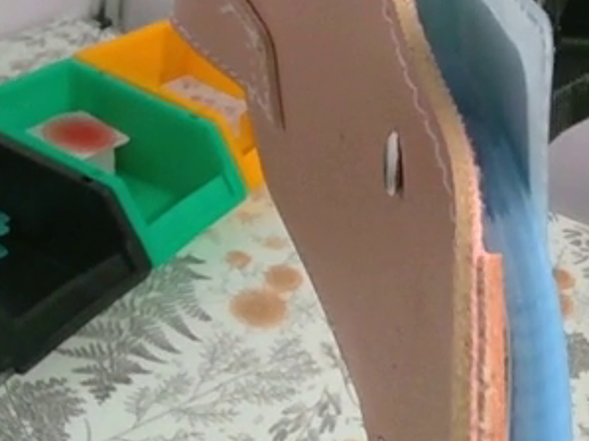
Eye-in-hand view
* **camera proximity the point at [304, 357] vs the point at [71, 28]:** the point at [304, 357]
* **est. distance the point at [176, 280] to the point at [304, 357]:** 0.115m
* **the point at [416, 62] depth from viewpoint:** 0.081m
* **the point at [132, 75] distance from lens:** 0.809m
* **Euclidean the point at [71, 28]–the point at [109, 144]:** 0.287m
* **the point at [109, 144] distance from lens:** 0.729m
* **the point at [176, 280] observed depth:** 0.670m
